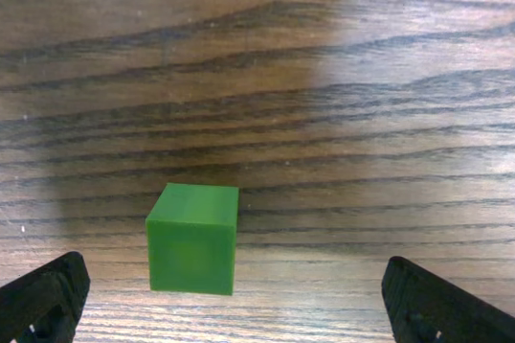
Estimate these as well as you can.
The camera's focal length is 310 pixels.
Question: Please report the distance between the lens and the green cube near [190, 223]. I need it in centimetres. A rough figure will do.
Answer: 9 centimetres.

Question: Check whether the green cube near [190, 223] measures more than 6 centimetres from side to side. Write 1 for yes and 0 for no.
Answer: 0

